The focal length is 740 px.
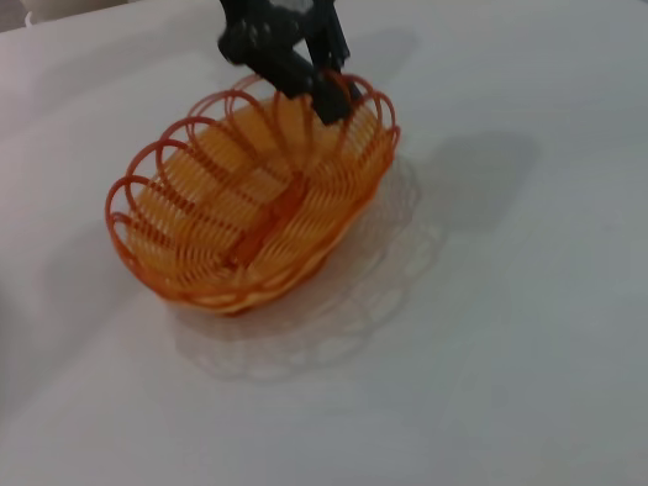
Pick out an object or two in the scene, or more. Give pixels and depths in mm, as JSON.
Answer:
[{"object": "basket", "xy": [253, 216], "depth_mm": 414}]

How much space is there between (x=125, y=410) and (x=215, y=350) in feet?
0.156

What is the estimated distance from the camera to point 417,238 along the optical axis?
39.6 centimetres

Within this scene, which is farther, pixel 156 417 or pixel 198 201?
pixel 198 201

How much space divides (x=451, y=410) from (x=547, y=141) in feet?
0.695

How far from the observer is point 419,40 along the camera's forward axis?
1.907 feet

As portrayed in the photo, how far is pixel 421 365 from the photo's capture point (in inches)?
12.95

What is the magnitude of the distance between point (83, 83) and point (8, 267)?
0.218 meters

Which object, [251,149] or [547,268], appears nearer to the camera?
[547,268]

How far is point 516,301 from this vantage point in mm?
352

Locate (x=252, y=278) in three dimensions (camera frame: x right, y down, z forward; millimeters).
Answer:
(-35, 17, 371)

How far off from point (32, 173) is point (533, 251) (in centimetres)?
32.1

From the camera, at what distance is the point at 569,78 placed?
50.9 cm

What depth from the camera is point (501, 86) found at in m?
0.510

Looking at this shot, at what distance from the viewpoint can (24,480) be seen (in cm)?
30.8

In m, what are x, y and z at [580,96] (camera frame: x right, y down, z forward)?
(0.167, -0.095, 0.489)

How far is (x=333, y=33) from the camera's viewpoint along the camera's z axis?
38.7 cm

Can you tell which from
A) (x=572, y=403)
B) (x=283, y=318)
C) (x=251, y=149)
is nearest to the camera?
(x=572, y=403)
